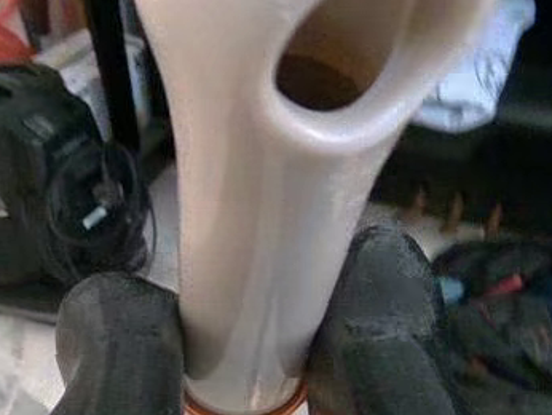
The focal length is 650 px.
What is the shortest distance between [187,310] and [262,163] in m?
0.029

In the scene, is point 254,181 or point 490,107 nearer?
point 254,181

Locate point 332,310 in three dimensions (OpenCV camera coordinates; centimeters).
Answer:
(0.8, 1.4, 8.9)

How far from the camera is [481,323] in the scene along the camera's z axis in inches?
33.07

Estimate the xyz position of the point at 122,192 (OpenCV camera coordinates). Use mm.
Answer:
(-255, -26, 1075)

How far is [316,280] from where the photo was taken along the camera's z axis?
3.13 inches

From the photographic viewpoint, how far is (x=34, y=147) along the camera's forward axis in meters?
0.982

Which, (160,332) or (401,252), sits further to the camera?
(401,252)

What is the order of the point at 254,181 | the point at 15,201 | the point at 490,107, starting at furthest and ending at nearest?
1. the point at 15,201
2. the point at 490,107
3. the point at 254,181

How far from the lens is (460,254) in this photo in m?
0.923

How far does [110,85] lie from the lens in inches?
51.07

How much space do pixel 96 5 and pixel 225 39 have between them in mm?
1206

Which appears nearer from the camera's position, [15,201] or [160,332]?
[160,332]

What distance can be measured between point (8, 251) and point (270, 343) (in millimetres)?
1091

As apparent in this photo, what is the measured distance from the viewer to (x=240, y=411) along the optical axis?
0.097m

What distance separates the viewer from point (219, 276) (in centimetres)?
7.8

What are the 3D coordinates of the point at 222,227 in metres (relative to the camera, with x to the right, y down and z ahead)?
(-0.006, 0.002, 0.073)

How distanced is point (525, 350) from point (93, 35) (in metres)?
0.911

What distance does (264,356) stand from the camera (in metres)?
0.088

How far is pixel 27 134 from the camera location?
3.223 ft

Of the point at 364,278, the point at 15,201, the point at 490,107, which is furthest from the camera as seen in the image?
the point at 15,201

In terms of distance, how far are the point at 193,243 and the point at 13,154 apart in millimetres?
997

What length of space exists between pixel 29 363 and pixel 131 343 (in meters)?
1.137
